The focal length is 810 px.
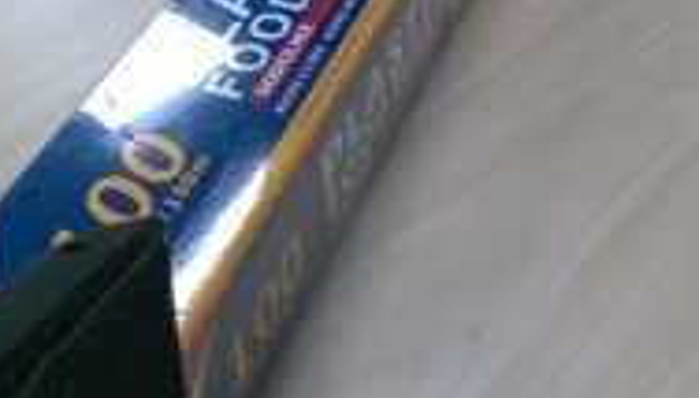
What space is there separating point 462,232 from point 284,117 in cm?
6.9

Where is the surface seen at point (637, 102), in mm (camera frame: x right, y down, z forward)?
(92, -31, 248)

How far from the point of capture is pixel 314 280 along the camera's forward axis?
8.26 inches

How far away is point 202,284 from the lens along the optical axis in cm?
15.6

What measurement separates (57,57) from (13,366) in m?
0.217

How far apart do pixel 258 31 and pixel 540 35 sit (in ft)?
0.368

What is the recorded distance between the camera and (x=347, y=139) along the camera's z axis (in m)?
0.202

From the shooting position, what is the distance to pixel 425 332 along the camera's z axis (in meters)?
0.205

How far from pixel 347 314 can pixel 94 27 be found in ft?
0.445

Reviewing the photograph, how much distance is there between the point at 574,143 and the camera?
0.239 m

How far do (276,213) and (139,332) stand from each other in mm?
85

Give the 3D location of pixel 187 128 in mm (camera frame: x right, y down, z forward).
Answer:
(-34, -15, 177)

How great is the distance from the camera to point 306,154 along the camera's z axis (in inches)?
7.02

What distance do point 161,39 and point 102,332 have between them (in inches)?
4.97

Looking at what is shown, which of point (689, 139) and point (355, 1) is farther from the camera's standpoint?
point (689, 139)

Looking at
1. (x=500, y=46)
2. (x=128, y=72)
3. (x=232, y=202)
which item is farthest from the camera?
(x=500, y=46)

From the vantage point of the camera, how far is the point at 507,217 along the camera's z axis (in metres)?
0.224

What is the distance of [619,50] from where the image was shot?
261 mm

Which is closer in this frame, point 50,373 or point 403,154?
point 50,373

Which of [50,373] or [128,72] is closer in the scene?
[50,373]

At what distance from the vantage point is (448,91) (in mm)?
252

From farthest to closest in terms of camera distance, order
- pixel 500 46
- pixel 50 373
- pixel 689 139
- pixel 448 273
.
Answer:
1. pixel 500 46
2. pixel 689 139
3. pixel 448 273
4. pixel 50 373

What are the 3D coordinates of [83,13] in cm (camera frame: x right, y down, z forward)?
(-8.7, -6.1, 27.9)
